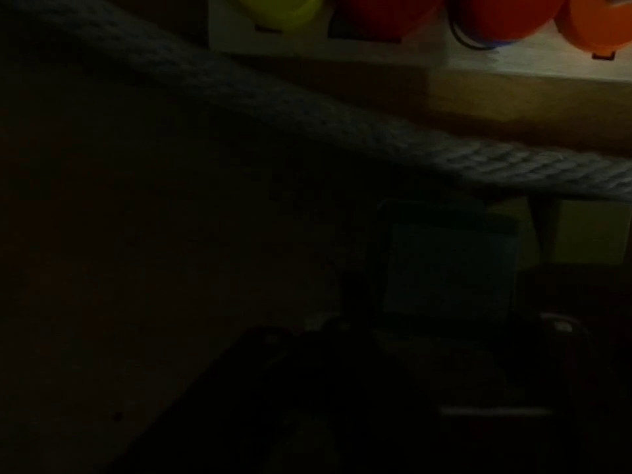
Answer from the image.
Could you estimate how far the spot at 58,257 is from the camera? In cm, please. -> 21.3 cm
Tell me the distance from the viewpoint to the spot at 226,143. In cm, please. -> 20.3 cm
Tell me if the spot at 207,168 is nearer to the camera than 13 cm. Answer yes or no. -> No
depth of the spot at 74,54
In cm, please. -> 19.4 cm
